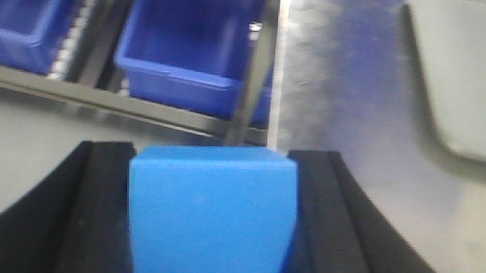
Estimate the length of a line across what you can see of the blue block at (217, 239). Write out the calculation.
Actual span ≈ 3.1 cm
Endpoints: (131, 238), (290, 240)
Span in pixels = √((290 - 131)² + (240 - 238)²) = 159 px
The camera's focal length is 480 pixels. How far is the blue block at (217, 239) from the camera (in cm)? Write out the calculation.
Depth = focal length × actual span / span in pixels = 480 × 3.1 / 159 = 9.4 cm
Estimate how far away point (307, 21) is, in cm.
48.0
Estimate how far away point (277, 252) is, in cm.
9.6
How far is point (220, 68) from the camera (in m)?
1.072
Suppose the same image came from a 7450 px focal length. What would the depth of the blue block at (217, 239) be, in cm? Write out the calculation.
Depth = focal length × actual span / span in pixels = 7450 × 3.1 / 159 = 145.3 cm
